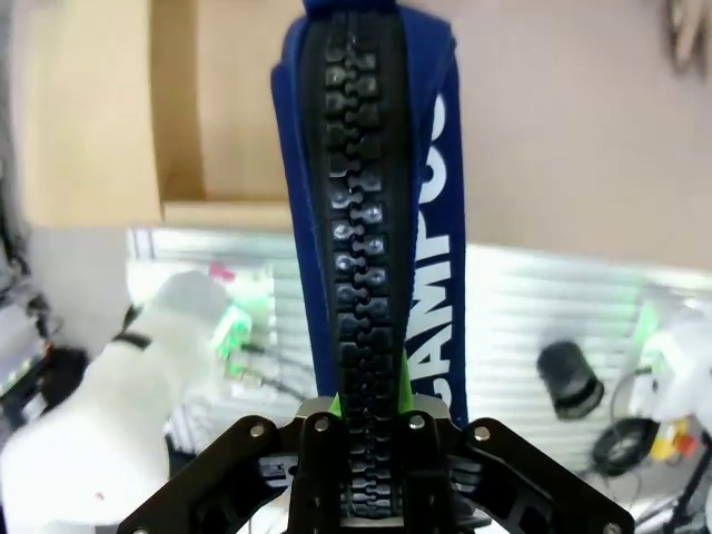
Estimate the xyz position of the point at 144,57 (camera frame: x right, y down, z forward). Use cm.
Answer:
(-16.9, -17.3, 25.9)

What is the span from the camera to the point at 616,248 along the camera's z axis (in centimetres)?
37.0

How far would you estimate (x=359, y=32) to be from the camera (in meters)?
0.071

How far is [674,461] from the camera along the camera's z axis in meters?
0.644

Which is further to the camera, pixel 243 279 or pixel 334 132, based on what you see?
pixel 243 279

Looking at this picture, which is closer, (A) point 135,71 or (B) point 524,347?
(A) point 135,71

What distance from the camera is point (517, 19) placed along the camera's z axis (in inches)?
11.58

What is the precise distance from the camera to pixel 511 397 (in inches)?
24.58

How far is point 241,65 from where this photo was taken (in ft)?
1.099

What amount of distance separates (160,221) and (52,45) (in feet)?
0.736

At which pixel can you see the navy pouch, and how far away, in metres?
(368,167), 0.081 metres

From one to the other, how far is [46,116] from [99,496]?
1.176 ft

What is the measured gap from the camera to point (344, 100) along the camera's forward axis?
75 millimetres

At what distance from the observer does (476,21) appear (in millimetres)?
300

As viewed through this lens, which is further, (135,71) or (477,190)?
(477,190)

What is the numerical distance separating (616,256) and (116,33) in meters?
0.527

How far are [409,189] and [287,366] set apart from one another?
0.589 metres

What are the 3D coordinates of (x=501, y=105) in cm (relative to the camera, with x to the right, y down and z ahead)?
(13.1, -15.3, 32.9)
